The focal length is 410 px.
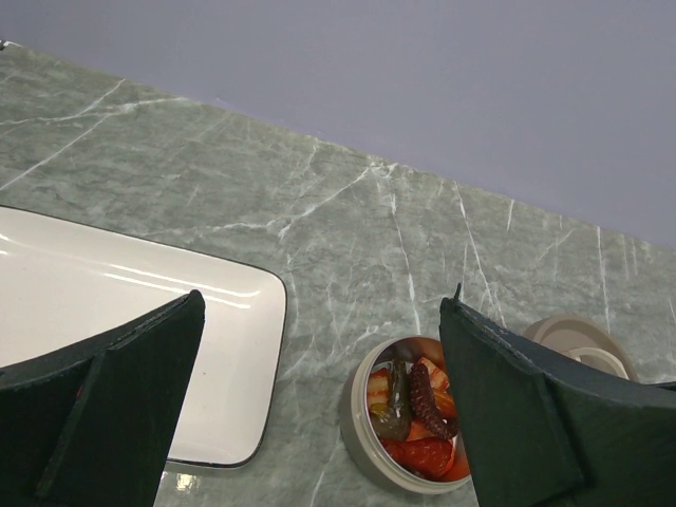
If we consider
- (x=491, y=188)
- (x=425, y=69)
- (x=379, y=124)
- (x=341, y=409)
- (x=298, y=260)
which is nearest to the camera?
(x=341, y=409)

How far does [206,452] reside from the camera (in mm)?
268

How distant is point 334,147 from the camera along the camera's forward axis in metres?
0.510

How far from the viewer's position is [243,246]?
0.393 meters

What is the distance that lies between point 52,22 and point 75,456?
509 mm

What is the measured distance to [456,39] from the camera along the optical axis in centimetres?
41.1

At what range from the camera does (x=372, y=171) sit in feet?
1.668

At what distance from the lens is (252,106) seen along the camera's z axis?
0.486m

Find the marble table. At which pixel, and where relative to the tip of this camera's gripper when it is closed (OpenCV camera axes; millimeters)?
[349,211], offset (20, -67, 312)

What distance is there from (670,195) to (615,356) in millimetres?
340

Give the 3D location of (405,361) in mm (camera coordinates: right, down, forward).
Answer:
(57, 88, 345)

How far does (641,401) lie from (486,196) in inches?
20.85

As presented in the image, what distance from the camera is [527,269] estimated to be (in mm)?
504

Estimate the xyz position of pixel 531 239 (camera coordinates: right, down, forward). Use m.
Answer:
(0.256, -0.022, 0.539)

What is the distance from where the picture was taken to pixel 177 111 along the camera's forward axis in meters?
0.458

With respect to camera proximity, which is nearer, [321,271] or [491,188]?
[321,271]

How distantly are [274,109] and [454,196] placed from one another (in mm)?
251
